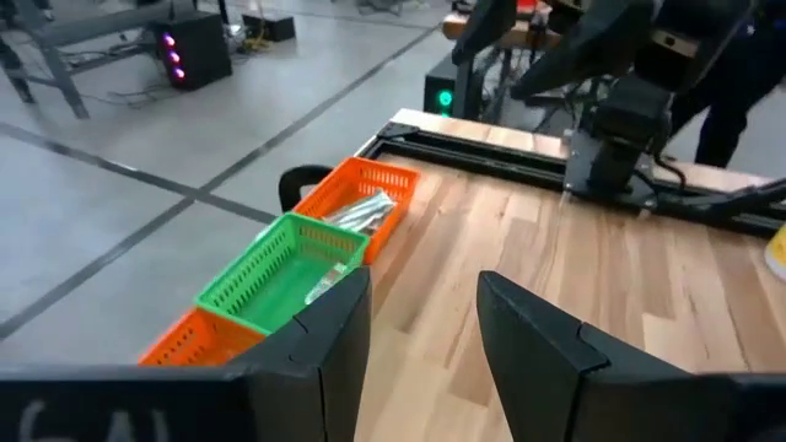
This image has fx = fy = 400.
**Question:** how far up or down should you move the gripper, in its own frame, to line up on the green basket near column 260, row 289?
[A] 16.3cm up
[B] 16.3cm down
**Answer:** B

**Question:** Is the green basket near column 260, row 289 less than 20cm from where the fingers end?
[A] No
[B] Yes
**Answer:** A

